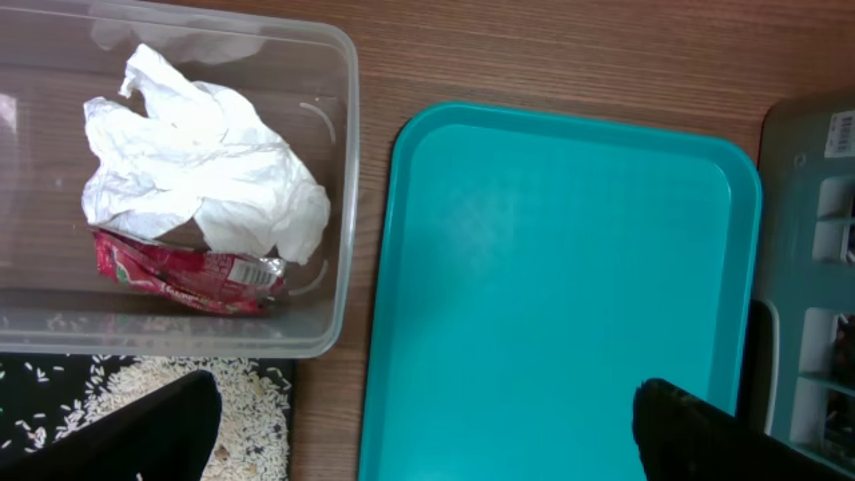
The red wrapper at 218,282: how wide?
Approximately 38 millimeters.
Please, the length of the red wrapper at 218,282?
Approximately 121 millimeters.
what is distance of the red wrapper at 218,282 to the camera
Approximately 307 millimeters.
